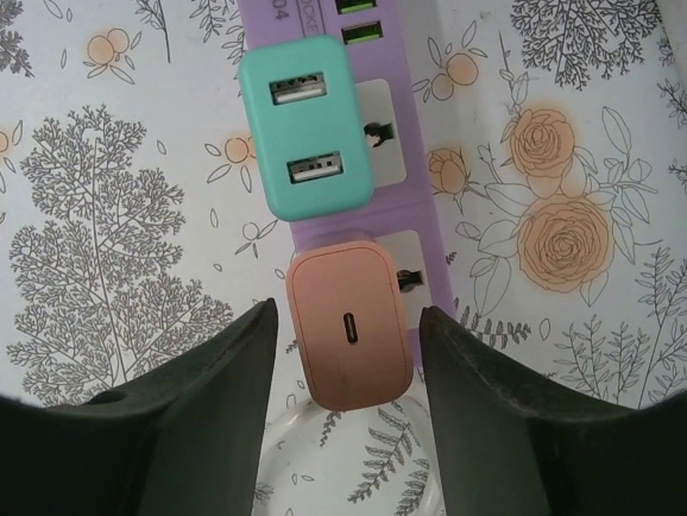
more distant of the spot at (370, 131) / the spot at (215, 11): the spot at (215, 11)
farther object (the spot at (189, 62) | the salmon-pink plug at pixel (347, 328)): the spot at (189, 62)
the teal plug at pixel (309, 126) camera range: 10.6 cm
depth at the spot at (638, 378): 19.6 cm
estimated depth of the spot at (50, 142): 17.9 cm
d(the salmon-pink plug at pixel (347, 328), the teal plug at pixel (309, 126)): 4.9 cm
